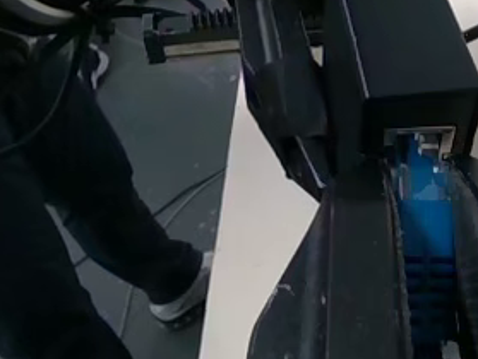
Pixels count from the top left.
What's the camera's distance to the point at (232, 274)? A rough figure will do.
It's roughly 0.29 meters from the lens.
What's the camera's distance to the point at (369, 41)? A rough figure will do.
It's roughly 0.10 meters from the lens.
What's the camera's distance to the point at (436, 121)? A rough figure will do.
It's roughly 0.09 meters from the lens.
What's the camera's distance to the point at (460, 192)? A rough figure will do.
It's roughly 0.08 meters from the lens.
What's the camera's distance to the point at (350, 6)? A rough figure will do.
It's roughly 0.10 meters from the lens.
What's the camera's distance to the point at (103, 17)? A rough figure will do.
It's roughly 0.31 meters from the lens.
